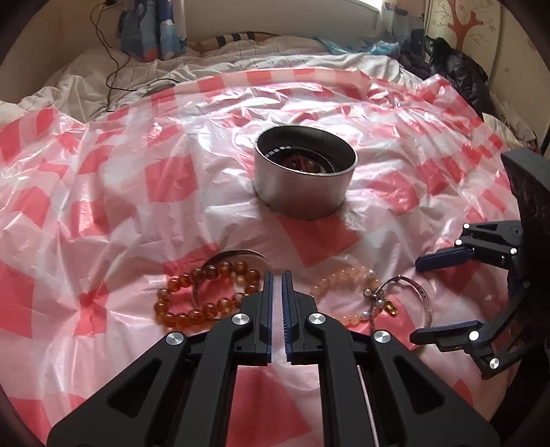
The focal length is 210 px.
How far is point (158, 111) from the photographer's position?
326mm

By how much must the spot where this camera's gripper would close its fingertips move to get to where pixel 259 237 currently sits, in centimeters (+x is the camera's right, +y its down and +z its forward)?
(-1.1, -2.4, 4.1)

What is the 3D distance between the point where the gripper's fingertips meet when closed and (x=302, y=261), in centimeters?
4.1

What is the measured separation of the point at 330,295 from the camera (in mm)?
151

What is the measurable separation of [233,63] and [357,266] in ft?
2.347

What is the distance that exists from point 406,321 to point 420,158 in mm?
255

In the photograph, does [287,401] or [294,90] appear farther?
[294,90]

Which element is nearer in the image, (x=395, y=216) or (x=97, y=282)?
(x=97, y=282)

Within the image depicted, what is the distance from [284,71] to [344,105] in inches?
6.76

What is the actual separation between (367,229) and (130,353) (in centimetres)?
22.0

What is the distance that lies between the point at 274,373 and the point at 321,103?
1.456 ft

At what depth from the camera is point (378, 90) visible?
487 mm

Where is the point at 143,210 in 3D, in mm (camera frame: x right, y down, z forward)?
(-117, -12, 166)

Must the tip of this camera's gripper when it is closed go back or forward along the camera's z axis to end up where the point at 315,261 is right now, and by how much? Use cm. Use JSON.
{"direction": "forward", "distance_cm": 3.5}

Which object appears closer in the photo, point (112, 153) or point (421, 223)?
point (421, 223)

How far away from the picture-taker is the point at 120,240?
15.4 centimetres

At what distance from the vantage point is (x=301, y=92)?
1.271 feet

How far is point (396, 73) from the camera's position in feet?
2.108

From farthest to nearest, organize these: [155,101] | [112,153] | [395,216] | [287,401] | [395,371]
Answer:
[155,101] → [112,153] → [395,216] → [287,401] → [395,371]

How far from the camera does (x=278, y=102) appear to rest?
34.8 cm

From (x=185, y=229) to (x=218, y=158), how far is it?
0.303ft

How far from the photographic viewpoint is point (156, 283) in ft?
0.494

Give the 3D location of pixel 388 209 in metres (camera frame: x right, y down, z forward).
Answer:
(0.117, -0.015, 0.192)

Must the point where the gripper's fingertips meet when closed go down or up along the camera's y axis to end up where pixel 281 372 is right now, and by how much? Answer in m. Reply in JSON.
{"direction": "down", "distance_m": 0.055}

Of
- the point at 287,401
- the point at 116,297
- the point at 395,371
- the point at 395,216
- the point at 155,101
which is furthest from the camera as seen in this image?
the point at 155,101

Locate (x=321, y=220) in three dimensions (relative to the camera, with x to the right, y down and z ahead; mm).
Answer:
(44, -3, 190)

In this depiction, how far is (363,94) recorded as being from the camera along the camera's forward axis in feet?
1.534
